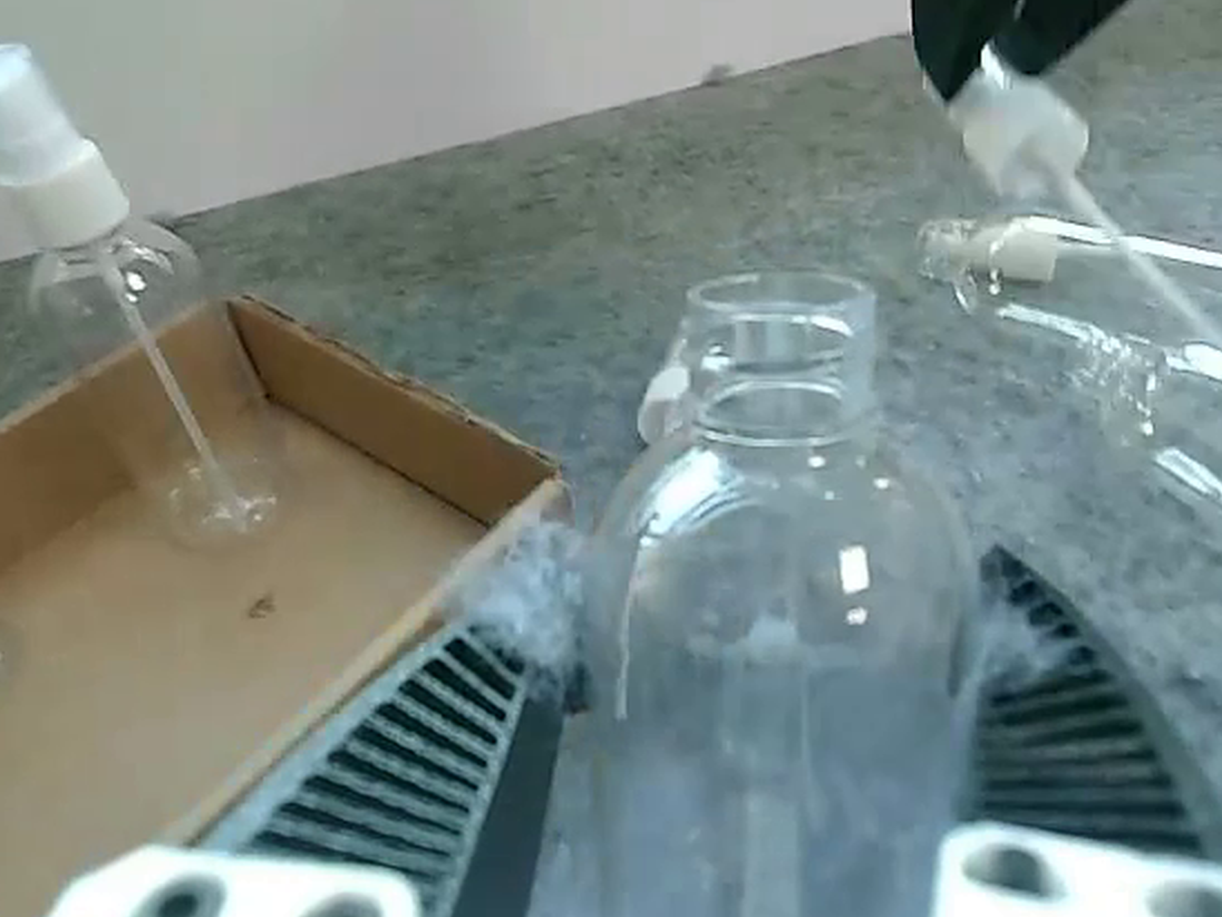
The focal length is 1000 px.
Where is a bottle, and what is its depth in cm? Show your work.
Position in the image: (786, 574)
Edges: (592, 618), (964, 618)
Span in the image = 964 − 592 = 372 px
Real span ≈ 4.0 cm
Distance from the camera = focal length × real span / span in the image = 1000 × 4.0 / 372 = 10.8 cm
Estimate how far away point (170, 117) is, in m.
0.42
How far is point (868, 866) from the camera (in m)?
0.10
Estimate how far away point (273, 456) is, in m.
0.31
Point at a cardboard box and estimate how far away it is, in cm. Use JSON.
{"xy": [175, 668], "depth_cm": 26.6}
